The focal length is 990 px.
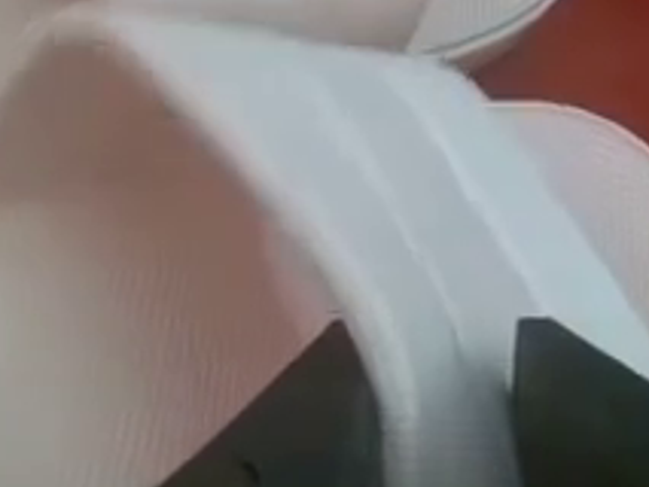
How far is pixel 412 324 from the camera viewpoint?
0.310 feet

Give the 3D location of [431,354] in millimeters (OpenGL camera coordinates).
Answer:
(10, -10, -94)

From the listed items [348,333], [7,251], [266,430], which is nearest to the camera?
[266,430]

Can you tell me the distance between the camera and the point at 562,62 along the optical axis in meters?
0.261

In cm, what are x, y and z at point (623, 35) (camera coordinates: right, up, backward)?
(8.2, 5.7, -26.9)

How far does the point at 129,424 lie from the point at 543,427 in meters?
0.076

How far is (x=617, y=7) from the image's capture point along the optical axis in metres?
0.272

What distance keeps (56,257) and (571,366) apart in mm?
96

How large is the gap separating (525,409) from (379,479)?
0.019 meters

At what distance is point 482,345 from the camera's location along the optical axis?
0.100 metres

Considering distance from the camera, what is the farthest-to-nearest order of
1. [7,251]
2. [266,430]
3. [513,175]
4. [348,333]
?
[7,251] > [513,175] > [348,333] > [266,430]

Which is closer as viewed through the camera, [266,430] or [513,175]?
[266,430]

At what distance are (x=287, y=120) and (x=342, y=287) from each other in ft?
0.080

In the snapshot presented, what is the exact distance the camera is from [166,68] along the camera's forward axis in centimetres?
11.3

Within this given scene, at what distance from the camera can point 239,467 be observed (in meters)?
0.072

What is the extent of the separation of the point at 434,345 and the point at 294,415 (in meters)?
0.019

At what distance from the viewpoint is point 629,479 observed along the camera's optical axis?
0.073m

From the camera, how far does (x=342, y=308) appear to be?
0.307 feet

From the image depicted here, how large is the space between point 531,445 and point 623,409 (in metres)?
0.014

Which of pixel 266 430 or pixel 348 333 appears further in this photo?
pixel 348 333

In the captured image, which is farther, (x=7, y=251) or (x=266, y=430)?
(x=7, y=251)

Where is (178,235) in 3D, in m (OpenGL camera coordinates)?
(-0.022, 0.001, -0.151)

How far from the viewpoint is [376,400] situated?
9.0cm
